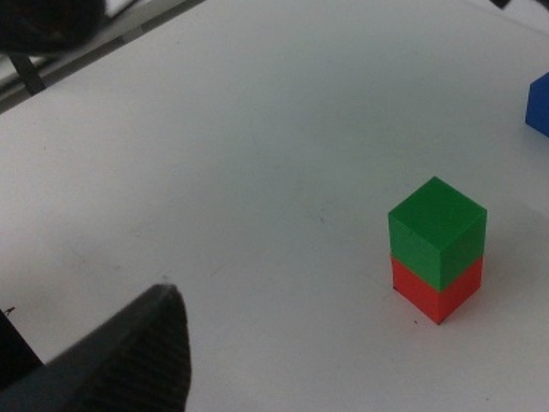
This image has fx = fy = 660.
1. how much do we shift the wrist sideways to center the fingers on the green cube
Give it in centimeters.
5.1 centimeters to the right
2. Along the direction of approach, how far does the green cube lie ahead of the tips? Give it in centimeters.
31.5 centimeters
